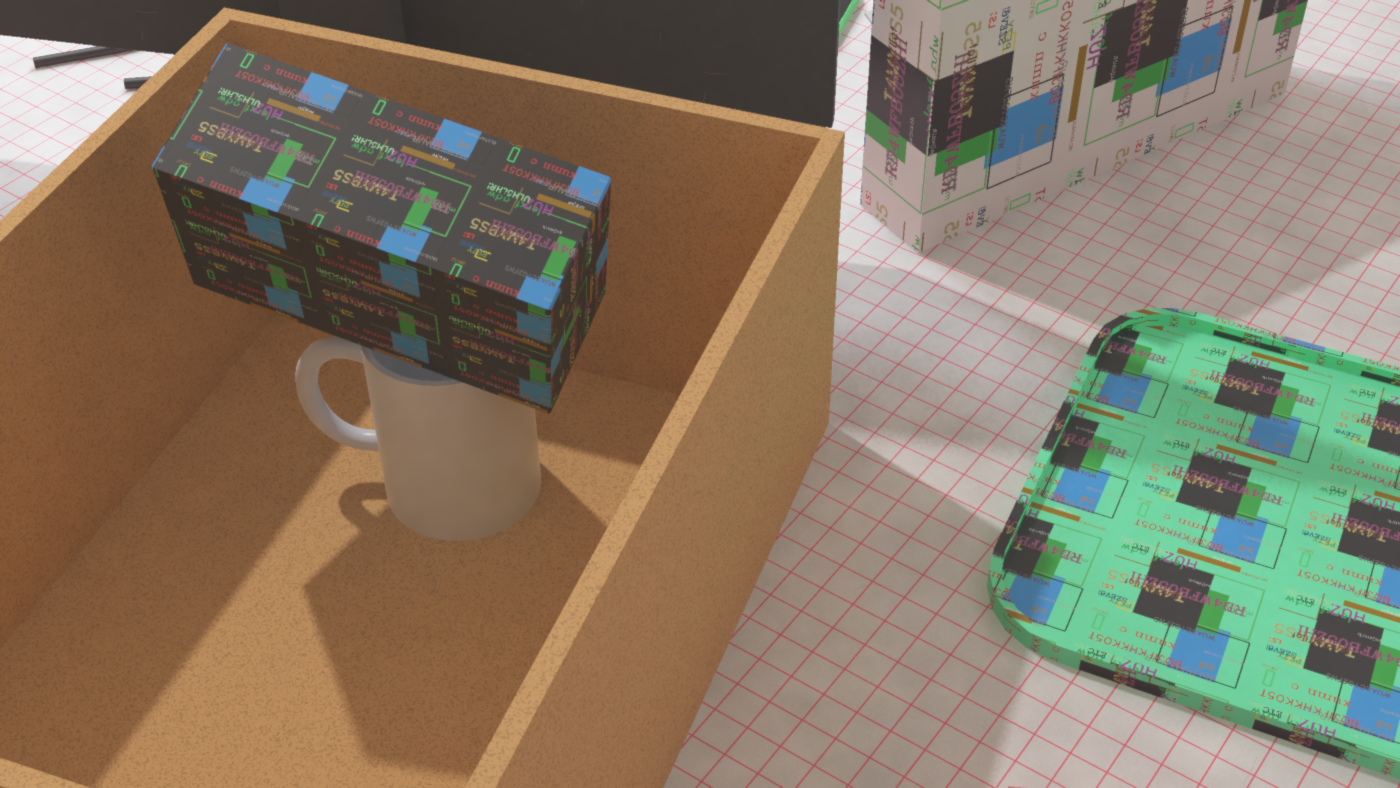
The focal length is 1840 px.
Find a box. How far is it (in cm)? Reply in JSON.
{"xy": [387, 225], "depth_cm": 69.5}
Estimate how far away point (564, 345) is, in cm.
74.0
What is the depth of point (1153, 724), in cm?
75.8
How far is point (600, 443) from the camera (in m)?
0.88
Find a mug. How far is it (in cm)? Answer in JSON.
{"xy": [434, 443], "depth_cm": 79.1}
